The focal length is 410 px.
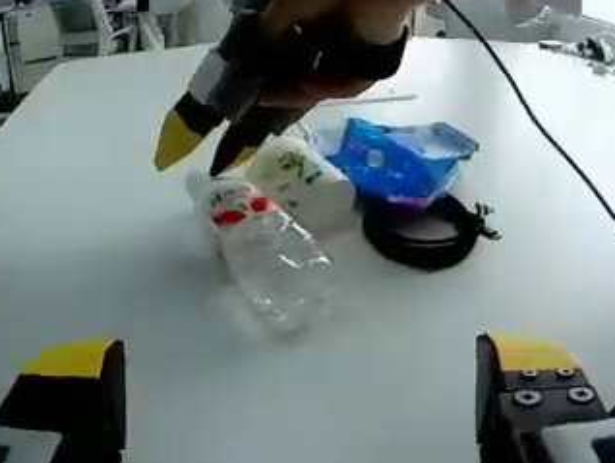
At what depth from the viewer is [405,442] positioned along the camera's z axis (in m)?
0.202

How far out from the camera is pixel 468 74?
86.6cm

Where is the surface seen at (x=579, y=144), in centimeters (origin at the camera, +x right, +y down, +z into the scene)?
(44.4, -12.2, 54.7)

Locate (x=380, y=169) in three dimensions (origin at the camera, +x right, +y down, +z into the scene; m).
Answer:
(0.071, -0.060, 0.392)

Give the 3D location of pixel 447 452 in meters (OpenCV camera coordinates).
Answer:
(0.076, 0.126, 0.194)

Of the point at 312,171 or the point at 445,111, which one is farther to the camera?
the point at 445,111

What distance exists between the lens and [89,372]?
8.8cm

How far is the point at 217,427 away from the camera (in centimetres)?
20.7

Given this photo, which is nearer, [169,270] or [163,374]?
[163,374]

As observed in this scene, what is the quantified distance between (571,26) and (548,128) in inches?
85.56

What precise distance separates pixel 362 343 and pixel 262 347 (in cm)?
6.5

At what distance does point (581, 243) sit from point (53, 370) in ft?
1.387

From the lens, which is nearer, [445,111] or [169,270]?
[169,270]

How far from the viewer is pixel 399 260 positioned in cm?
32.8

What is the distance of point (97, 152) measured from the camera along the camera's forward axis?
1.568ft

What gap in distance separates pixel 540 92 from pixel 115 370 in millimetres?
969

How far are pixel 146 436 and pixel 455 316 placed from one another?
8.56 inches

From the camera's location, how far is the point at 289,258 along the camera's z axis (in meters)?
0.266

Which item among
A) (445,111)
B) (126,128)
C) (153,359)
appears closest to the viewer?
(153,359)

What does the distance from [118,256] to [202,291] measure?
8.6 cm

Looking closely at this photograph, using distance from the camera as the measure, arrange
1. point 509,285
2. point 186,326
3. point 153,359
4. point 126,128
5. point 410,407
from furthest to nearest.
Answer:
point 126,128 > point 509,285 > point 186,326 > point 153,359 > point 410,407

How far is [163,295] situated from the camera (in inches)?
11.32

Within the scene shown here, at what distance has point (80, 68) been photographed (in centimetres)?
85.6
